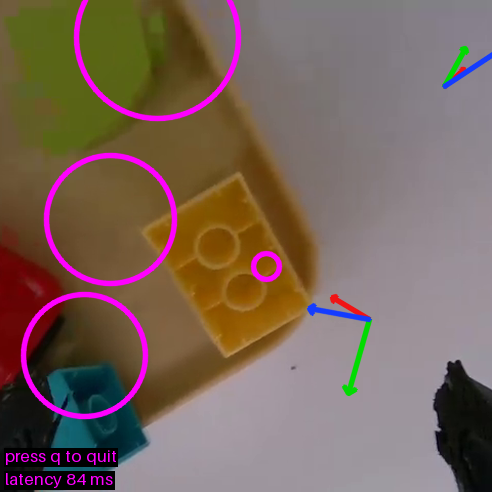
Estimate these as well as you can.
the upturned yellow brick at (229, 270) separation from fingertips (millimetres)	40
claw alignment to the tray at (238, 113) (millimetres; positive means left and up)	1, 56
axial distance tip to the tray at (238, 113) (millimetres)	63
